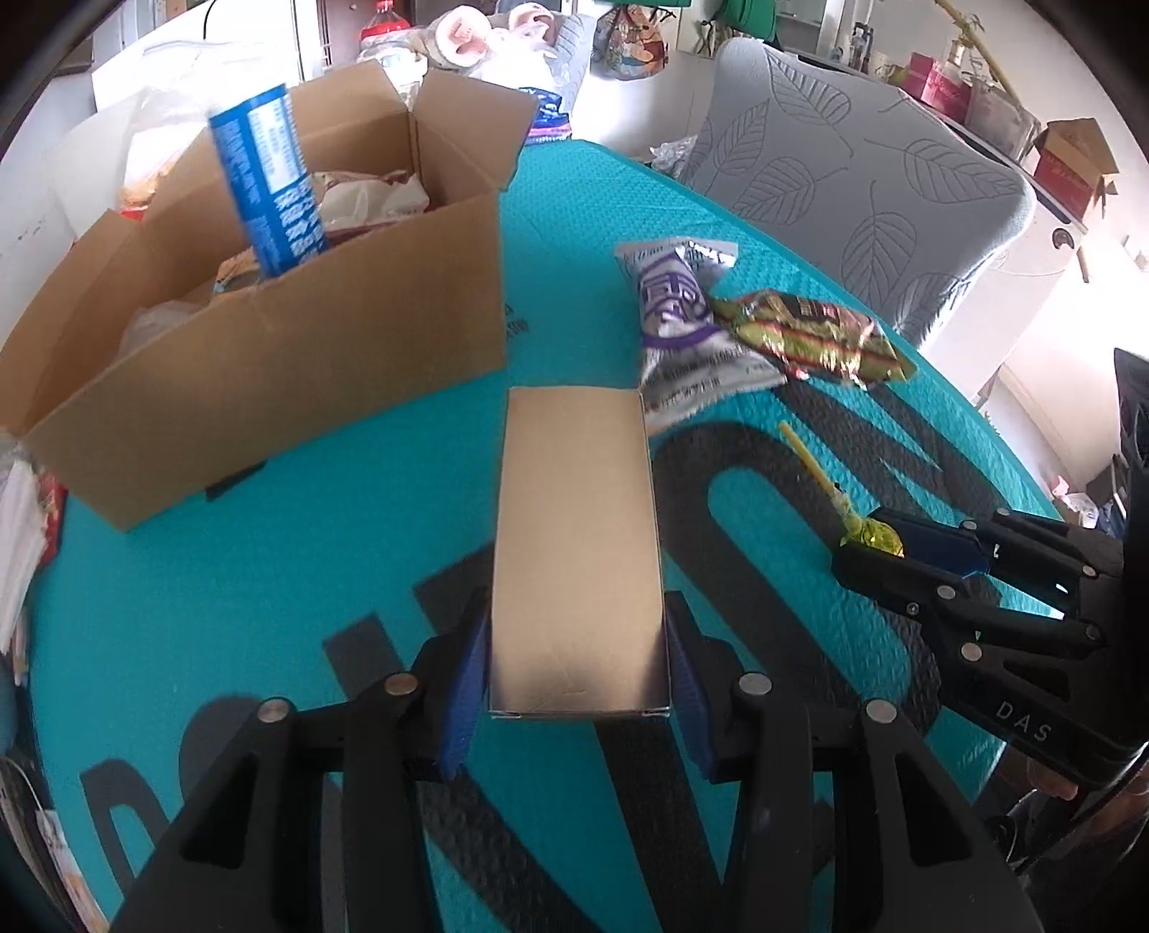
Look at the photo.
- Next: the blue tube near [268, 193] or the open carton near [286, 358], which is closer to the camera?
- The nearer one is the blue tube.
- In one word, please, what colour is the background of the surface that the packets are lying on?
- Teal
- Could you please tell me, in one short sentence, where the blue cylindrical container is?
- The blue cylindrical container is sticking up out of the large open cardboard box.
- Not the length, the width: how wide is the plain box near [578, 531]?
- Roughly 4 cm.
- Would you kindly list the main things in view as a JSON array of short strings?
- ["large open cardboard box", "blue cylindrical container", "small closed cardboard box", "silver and purple packet", "green and gold packet", "yellow lollipop", "black grippers", "grey leaf-patterned chair"]
